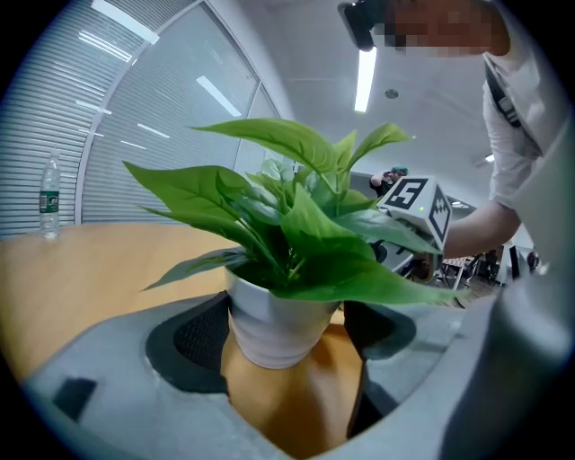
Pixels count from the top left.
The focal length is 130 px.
Is the spot at pixel column 236, row 166 further back in the scene than the spot at pixel column 171, row 263? Write 1 for yes and 0 for no. 1
Work out how far the spot at pixel column 171, row 263 is from the spot at pixel column 170, row 222. Give it in mm. The distance is about 738 mm.
Quick one: the spot at pixel column 285, row 118 nearer the lens than the spot at pixel column 170, row 222? Write 1 for yes and 0 for no. 0
How distant is the spot at pixel column 221, row 151 from the spot at pixel column 250, row 240 in mm? I'd say 1274 mm.
The spot at pixel column 221, row 151 — depth in mm? It's about 1014 mm away.
Can you tell how far the spot at pixel column 250, row 240 is from the camera in mm? 77 mm, roughly.
